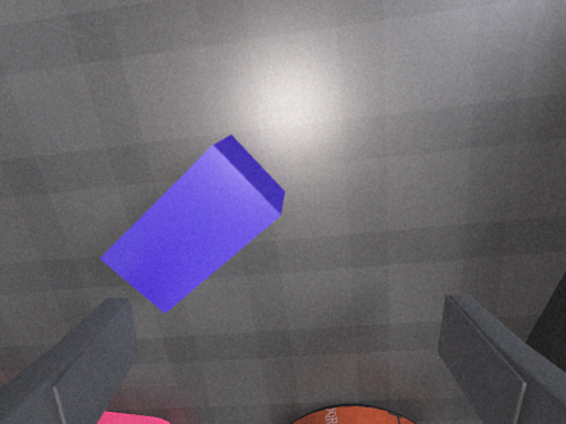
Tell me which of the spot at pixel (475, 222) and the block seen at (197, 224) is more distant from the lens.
As for the spot at pixel (475, 222) and the block seen at (197, 224), the farther away is the spot at pixel (475, 222).
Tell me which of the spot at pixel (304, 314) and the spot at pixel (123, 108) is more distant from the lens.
As for the spot at pixel (304, 314) and the spot at pixel (123, 108), the farther away is the spot at pixel (304, 314).
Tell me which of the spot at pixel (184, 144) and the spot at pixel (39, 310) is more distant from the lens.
As for the spot at pixel (184, 144) and the spot at pixel (39, 310), the farther away is the spot at pixel (39, 310).
